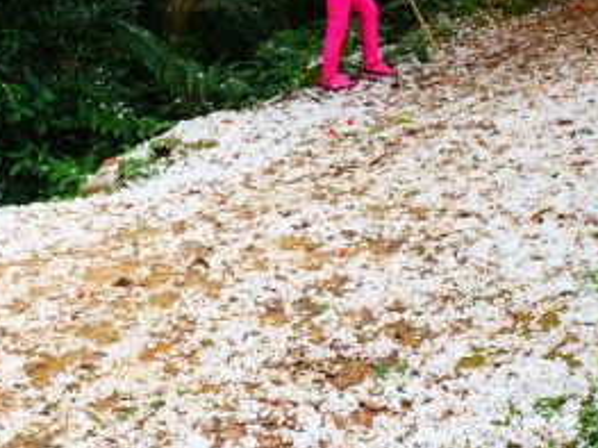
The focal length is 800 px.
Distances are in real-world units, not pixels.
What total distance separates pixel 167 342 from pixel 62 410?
0.89 metres

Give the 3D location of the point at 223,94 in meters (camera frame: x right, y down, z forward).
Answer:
(-1.07, -1.83, 11.21)

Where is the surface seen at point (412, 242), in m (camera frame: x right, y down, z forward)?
(0.85, 0.14, 6.24)

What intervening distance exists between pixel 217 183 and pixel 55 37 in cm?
347

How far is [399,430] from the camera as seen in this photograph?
13.8 ft

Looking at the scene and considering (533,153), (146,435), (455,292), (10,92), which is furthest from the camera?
(10,92)

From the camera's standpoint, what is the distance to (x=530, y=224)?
6111 mm

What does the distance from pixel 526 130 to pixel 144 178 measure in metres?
4.05

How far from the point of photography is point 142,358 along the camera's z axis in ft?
17.0

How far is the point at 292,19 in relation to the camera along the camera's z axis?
44.1ft

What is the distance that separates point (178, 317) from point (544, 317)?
7.87 ft

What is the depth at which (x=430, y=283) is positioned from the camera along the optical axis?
5.62 metres

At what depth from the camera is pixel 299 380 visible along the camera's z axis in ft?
15.7

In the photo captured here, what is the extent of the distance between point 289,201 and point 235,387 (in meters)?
2.95

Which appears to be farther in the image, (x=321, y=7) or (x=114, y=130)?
(x=321, y=7)

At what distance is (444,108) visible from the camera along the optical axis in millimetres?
9294

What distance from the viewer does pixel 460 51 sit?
38.2 feet

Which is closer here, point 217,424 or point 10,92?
point 217,424

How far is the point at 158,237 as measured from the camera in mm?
7055

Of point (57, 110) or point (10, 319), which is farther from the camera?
point (57, 110)

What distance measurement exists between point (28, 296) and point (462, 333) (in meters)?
3.29

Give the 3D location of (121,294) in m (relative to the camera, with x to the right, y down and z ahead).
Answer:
(-1.36, 0.54, 6.03)

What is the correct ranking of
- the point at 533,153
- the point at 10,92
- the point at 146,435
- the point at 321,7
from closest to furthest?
the point at 146,435 < the point at 533,153 < the point at 10,92 < the point at 321,7
